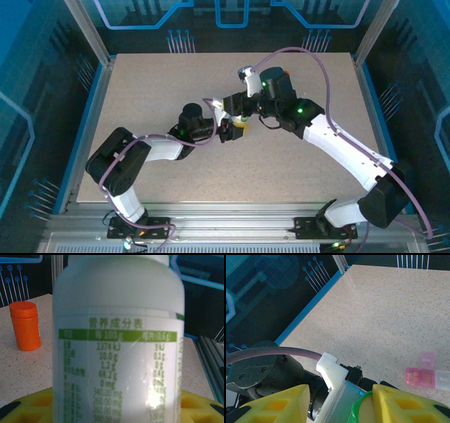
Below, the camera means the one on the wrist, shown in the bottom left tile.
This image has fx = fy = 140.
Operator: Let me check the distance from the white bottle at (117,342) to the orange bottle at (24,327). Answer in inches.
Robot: around 12.5 inches
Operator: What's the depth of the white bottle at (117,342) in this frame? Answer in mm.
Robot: around 46 millimetres
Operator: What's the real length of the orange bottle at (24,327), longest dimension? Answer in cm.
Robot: around 11.7 centimetres
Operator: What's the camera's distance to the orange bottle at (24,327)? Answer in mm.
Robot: around 296 millimetres
